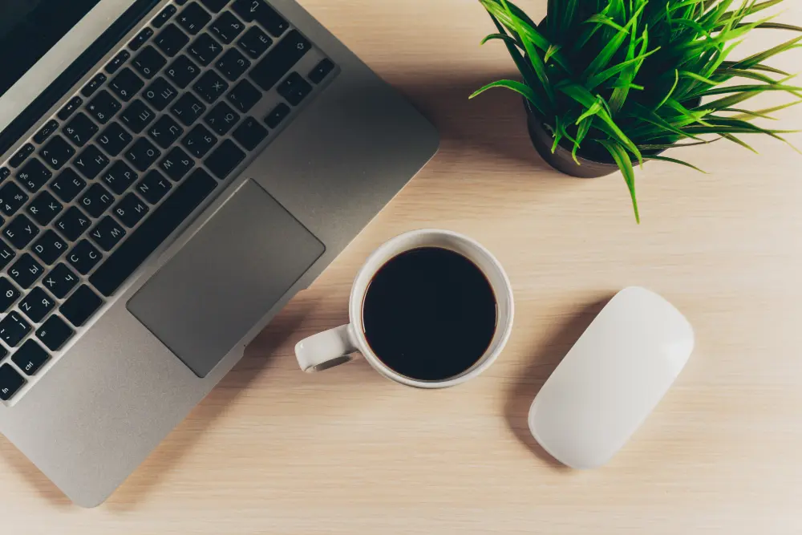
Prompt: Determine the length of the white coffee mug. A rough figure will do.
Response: 12 cm.

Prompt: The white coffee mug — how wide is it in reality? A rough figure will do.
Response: 8 cm.

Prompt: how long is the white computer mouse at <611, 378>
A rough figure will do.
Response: 11 cm.

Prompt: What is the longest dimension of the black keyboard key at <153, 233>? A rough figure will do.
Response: 9 cm.

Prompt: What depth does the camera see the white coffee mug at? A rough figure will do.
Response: 45 cm.

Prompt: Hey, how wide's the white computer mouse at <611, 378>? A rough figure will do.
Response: 6 cm.

